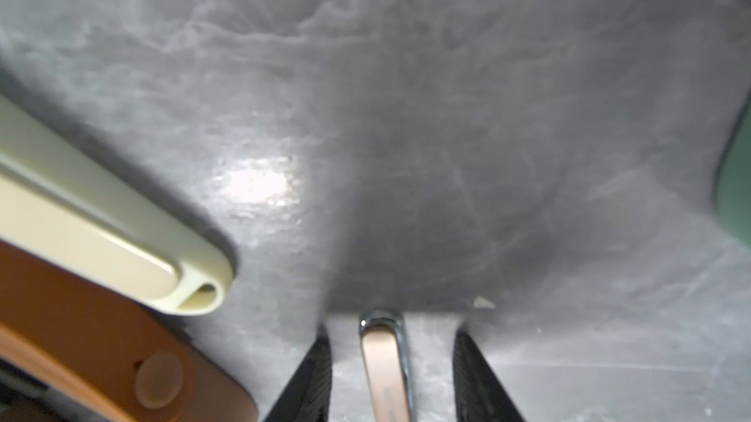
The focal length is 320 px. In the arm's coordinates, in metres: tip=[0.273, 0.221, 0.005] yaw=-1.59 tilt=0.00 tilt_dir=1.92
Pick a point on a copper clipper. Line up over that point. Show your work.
Copper clipper: at (387, 380)
Spot straight below the gripper: (376, 358)
Gap right in the image ≈ 0.003 m
Gap up in the image ≈ -0.002 m
Image right, in the arm's axes = (cos(yaw), sin(yaw)) = (cos(-1.59), sin(-1.59)) = (-0.019, -1.000)
Image up, in the arm's axes = (-sin(yaw), cos(yaw)) = (1.000, -0.019)
Move = gap right * image right + gap up * image up = 0.003 * (-0.019, -1.000) + (-0.002) * (1.000, -0.019) = (-0.002, -0.003) m
Goal = tip + move = (0.273, 0.221) + (-0.002, -0.003) = (0.271, 0.218) m
Distance to move = sqrt((-0.002)^2 + (-0.003)^2) = 0.004 m
Lined up before the move (within 0.02 m)? 0.004 < 0.02, so yes
